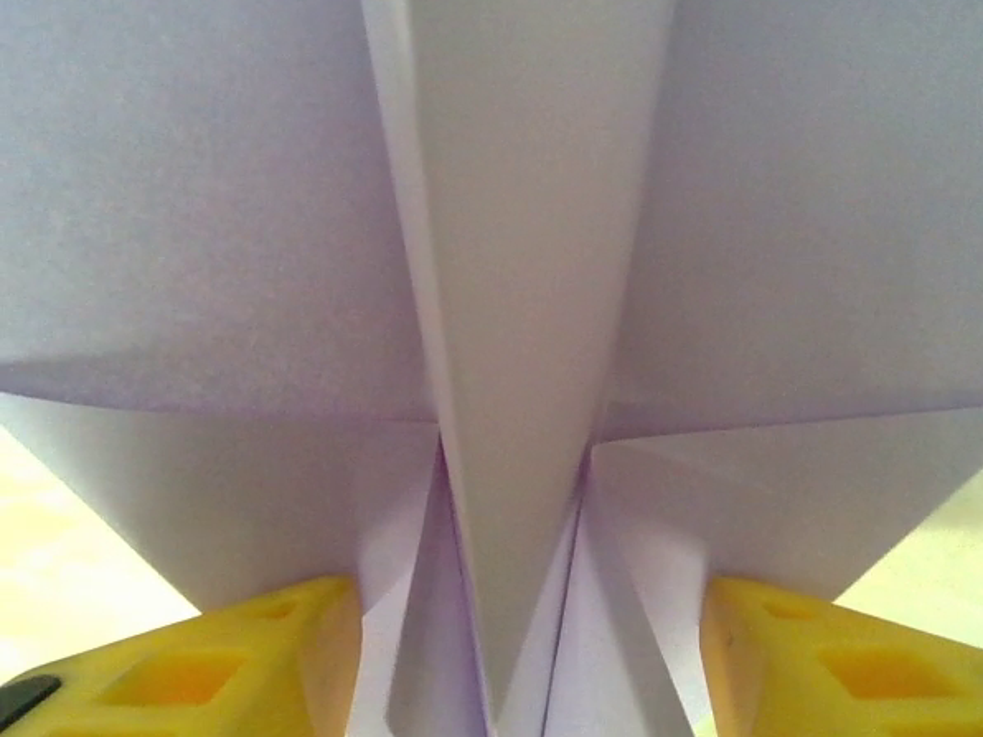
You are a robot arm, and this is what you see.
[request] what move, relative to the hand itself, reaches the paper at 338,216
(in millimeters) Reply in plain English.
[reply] 26 millimeters to the left, 52 millimeters up and 18 millimeters forward in the gripper frame.
